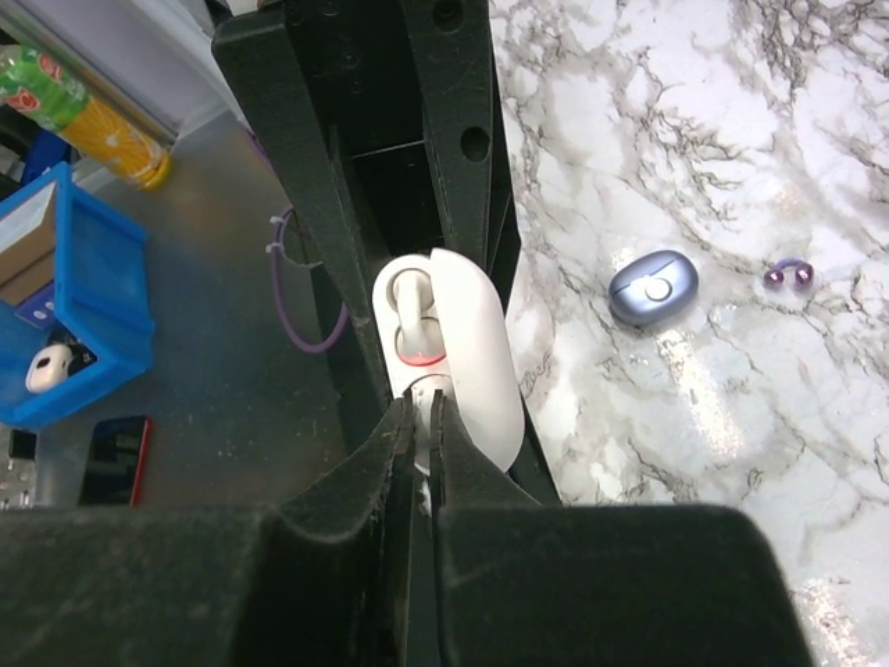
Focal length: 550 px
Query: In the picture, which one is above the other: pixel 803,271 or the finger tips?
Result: Pixel 803,271
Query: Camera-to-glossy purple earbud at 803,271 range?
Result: 14 inches
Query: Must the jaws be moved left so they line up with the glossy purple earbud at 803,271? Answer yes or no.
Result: No
